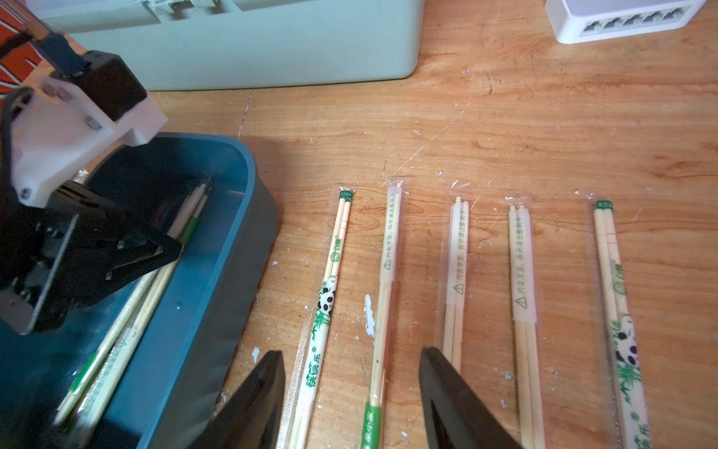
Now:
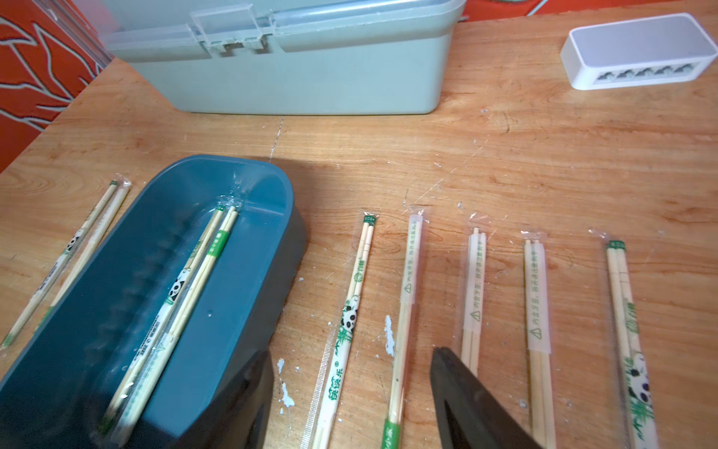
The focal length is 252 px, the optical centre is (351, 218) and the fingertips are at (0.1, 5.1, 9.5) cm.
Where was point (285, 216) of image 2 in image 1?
[247, 195]
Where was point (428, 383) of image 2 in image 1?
[411, 362]
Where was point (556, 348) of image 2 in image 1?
[542, 316]
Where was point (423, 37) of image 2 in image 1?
out of view
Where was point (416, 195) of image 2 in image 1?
[395, 166]
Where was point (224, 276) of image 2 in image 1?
[192, 265]
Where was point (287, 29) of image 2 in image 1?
out of view
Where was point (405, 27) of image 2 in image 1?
out of view
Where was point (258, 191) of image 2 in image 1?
[224, 172]
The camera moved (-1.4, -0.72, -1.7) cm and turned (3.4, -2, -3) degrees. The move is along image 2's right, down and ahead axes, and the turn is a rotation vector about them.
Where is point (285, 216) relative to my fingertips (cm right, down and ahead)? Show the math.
In image 1: (247, 195)
Lens distortion: small
Corrected for the turn = (247, 195) rotated by (-3.4, 2, 3) degrees = (258, 205)
Shift in x = 258 - 285 = -27 px
Pixels from centre = 258 - 351 = -93 px
Depth = (focal length * move right - pixels from centre * move ahead) / shift = (252 * (-1.4) - (-93) * (-1.7)) / (-27) = (-352.8 - 158.1) / (-27) = -510.9 / (-27) = 18.9 cm
Right of the camera = (x - centre x) * depth / focal length = (285 - 351) * 18.9 / 252 = -4.9 cm
Down from the camera = (y - centre y) * depth / focal length = (216 - 218) * 18.9 / 252 = -0.1 cm
Offset = (right, down, depth) - fingertips = (-4.9, -0.1, 18.9) - (0.1, 5.1, 9.5) = (-5.0, -5.2, 9.4) cm
Would closing now pinch that exact spot? no
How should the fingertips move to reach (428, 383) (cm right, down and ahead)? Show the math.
In image 1: (411, 362)
Lens distortion: small
Corrected for the turn = (411, 362) rotated by (-3.4, 2, 3) degrees = (414, 387)
Shift in x = 414 - 428 = -14 px
Pixels from centre = 414 - 351 = 63 px
Depth = (focal length * move right - pixels from centre * move ahead) / shift = (252 * (-1.4) - 63 * (-1.7)) / (-14) = (-352.8 - (-107.1)) / (-14) = -245.7 / (-14) = 17.6 cm
Right of the camera ~ 5.4 cm
Down from the camera ~ 10.7 cm
Offset = (right, down, depth) - fingertips = (5.4, 10.7, 17.6) - (0.1, 5.1, 9.5) = (5.3, 5.6, 8.1) cm
Would closing now pinch that exact spot? no
